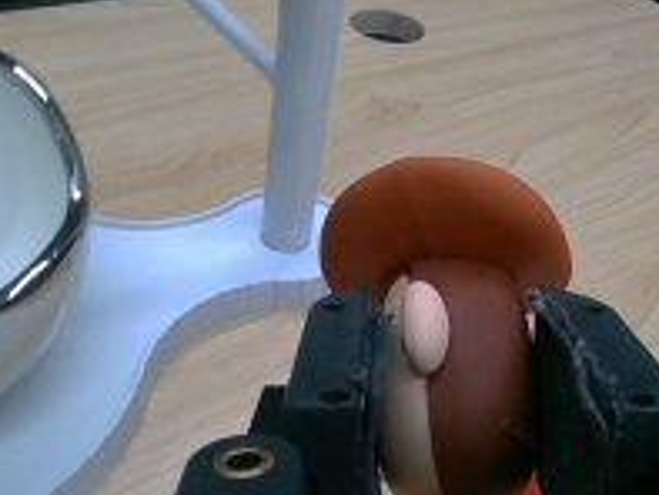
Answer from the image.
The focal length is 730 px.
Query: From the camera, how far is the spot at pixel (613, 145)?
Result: about 40.8 cm
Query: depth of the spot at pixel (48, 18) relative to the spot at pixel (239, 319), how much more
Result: about 16.3 cm
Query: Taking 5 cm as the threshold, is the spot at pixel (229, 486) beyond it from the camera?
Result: yes
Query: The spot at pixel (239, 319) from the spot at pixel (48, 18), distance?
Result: about 25.9 cm
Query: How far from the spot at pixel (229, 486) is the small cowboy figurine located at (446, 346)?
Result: about 3.8 cm
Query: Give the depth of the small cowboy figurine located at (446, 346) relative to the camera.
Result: about 9.4 cm
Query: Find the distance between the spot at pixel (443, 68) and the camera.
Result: about 45.4 cm
